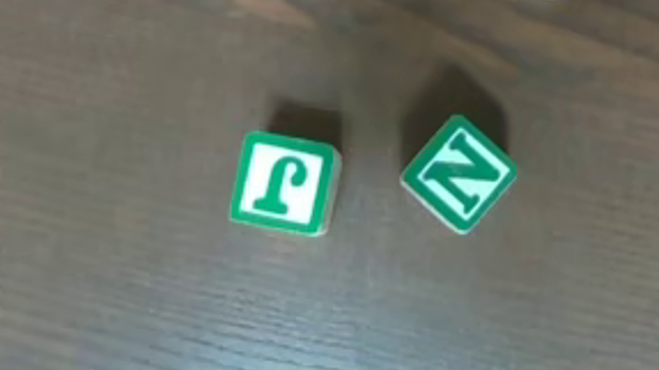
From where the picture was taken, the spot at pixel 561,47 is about 10.7 inches away.
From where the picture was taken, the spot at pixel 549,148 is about 10.6 inches away.
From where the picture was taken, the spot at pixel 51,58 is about 11.4 inches away.
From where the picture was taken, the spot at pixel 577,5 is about 10.7 inches away.
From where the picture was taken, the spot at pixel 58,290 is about 11.3 inches away.
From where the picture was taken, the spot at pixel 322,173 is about 9.7 inches away.
